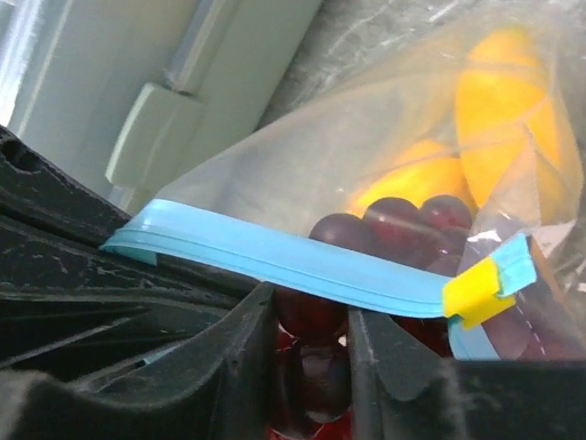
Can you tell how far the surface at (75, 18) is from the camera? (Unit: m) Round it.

0.36 m

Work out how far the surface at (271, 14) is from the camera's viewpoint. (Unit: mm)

422 mm

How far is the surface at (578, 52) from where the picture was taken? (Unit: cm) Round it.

31 cm

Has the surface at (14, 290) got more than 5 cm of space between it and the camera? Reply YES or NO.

YES

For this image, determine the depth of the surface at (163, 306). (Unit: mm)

134 mm

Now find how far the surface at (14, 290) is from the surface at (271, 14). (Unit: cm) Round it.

37 cm

